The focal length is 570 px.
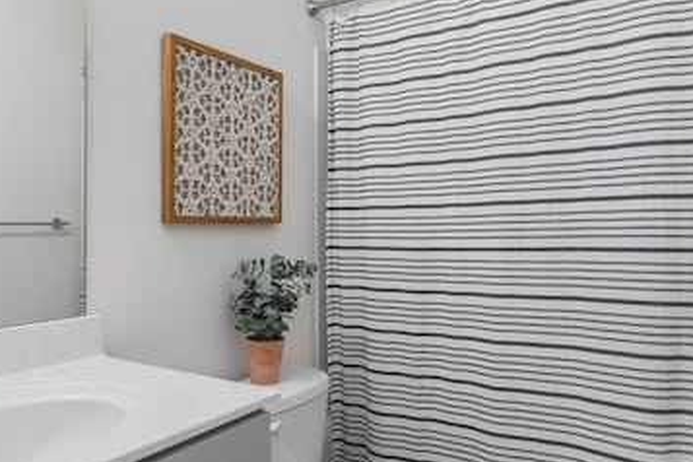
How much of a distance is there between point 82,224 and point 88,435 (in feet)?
1.56

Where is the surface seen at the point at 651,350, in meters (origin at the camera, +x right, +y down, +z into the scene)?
(0.74, 0.29, 1.50)

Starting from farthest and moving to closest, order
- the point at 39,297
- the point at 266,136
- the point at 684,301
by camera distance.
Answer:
the point at 266,136 → the point at 684,301 → the point at 39,297

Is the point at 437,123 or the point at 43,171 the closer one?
the point at 43,171

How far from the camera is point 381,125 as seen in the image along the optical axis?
1883 mm

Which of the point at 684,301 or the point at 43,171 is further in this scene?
the point at 684,301

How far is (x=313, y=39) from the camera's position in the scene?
6.62 feet

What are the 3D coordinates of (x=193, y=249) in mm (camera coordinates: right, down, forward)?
(-411, 49, 1483)

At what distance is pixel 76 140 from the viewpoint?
1.19 metres

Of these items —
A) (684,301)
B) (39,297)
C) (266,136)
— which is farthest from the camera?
(266,136)

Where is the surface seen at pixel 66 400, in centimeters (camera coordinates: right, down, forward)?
(-49, 30, 95)

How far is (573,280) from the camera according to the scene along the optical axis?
1601 mm

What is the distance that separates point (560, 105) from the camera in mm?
1624

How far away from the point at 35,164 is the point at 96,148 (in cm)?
14

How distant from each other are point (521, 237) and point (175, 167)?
0.97 metres

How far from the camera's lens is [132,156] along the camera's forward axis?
1312 mm

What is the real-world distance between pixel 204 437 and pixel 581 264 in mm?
1133

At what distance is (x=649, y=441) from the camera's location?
4.93 ft

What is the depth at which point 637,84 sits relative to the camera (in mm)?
1533

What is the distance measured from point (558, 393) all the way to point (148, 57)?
1.38 metres

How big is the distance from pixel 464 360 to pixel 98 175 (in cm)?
115

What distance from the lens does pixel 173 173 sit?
1391 millimetres

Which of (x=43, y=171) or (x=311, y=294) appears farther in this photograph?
(x=311, y=294)
